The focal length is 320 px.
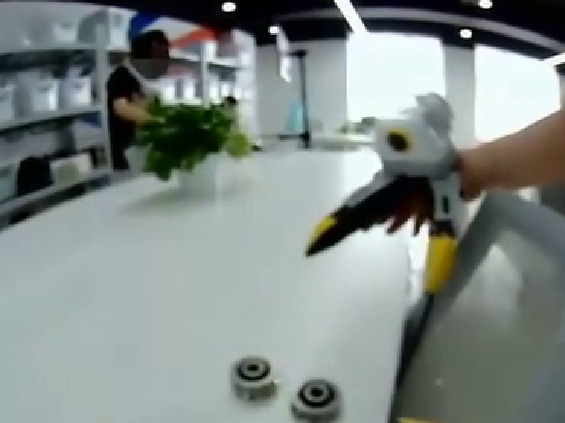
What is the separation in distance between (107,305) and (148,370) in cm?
16.2

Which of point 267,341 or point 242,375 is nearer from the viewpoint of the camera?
point 242,375

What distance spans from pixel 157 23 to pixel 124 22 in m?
1.130

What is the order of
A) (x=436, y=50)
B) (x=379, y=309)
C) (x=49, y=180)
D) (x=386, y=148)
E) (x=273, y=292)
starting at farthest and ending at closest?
(x=436, y=50) → (x=49, y=180) → (x=273, y=292) → (x=379, y=309) → (x=386, y=148)

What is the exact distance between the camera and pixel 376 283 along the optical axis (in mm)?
442

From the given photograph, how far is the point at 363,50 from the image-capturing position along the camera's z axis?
481.0cm

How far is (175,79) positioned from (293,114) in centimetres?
177.4

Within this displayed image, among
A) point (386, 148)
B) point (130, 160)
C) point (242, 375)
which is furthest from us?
point (130, 160)

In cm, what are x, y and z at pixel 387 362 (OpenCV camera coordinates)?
(11.0, 14.6, 28.8)

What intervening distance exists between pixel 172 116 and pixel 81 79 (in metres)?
1.789

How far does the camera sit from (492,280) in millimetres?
257

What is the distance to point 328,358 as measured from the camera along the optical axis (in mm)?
299

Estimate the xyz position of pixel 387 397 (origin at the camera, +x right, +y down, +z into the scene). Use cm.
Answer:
(9.9, 16.0, 24.5)

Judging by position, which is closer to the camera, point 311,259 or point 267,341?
point 267,341

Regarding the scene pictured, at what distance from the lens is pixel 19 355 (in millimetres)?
273

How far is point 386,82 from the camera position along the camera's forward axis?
4.808 metres

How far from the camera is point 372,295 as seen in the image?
1.352 feet

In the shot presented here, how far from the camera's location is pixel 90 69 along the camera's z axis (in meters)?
2.386

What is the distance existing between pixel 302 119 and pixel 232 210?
160.8cm

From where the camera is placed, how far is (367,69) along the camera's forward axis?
4.863 m

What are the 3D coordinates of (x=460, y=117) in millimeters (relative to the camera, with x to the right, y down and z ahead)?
(2820, -1618, 4491)

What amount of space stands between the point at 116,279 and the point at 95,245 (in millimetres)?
205

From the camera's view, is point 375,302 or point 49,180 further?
point 49,180
